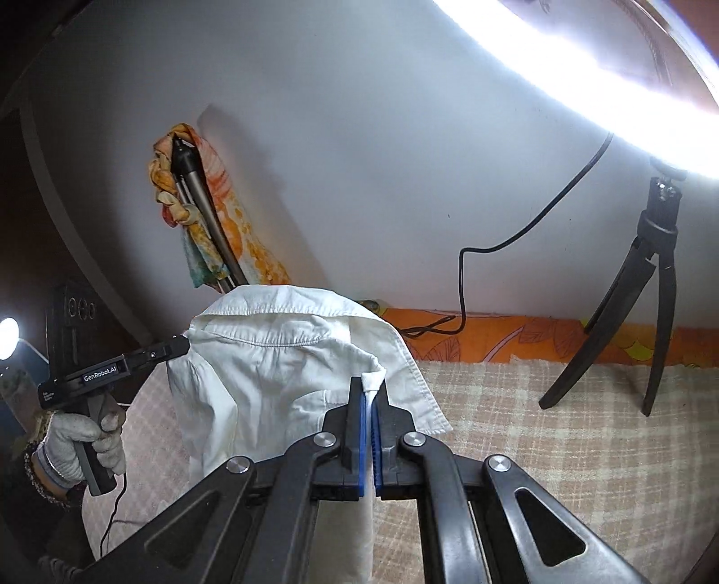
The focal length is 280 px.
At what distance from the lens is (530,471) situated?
0.554ft

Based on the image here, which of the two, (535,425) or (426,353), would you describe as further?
(426,353)

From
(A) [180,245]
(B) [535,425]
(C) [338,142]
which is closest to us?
(B) [535,425]

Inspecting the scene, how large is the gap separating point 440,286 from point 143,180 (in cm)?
56.1

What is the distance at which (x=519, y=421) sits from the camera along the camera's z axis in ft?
0.678

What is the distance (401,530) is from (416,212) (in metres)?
0.286

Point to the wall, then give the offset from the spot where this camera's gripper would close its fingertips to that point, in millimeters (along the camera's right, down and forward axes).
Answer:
[359,134], offset (-2, -195, 83)

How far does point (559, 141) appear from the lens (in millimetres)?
142

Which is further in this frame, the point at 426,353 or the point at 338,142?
the point at 426,353

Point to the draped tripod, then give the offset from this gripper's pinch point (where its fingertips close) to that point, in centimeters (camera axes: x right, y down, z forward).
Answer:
[202, 210], offset (-20.1, -16.3, 16.1)

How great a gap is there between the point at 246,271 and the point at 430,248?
0.234 meters

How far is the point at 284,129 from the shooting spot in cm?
23.0

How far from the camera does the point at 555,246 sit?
0.209 metres

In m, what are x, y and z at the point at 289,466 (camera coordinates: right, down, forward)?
(-0.019, 0.041, 0.064)

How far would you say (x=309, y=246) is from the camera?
0.345 m

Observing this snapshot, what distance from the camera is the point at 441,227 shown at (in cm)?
25.5

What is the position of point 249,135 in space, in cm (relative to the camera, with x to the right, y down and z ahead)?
(-12.4, -19.7, 24.6)

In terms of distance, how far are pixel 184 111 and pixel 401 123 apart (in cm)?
28.8

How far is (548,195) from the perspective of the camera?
0.180 m
